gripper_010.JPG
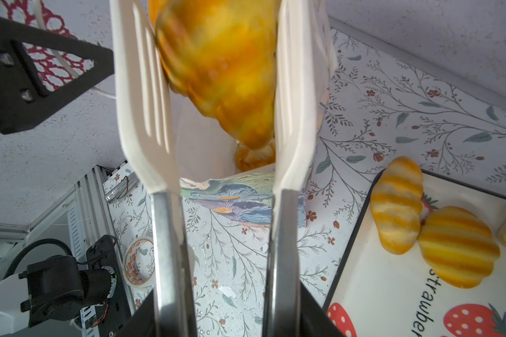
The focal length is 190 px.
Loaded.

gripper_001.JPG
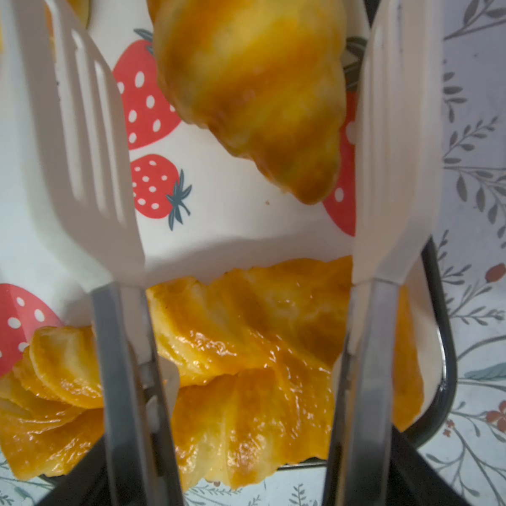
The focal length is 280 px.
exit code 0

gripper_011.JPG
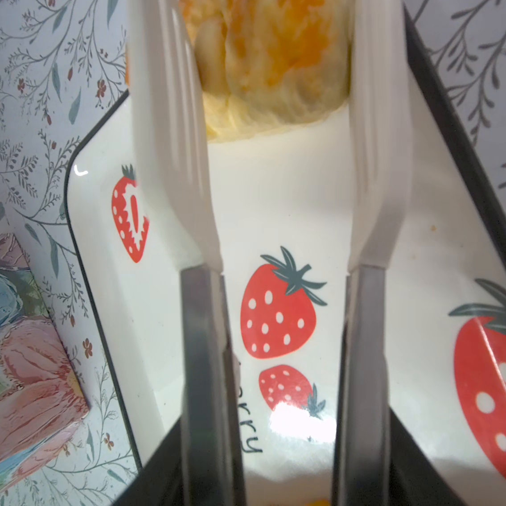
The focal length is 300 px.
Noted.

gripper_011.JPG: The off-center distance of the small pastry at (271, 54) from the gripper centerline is 0.5 centimetres left.
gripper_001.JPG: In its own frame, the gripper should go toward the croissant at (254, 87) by 0.2 centimetres right and 8.9 centimetres up.
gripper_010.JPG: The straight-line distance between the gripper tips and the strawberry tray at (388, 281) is 30.7 centimetres.
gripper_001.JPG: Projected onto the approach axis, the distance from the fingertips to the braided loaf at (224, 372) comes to 3.1 centimetres.
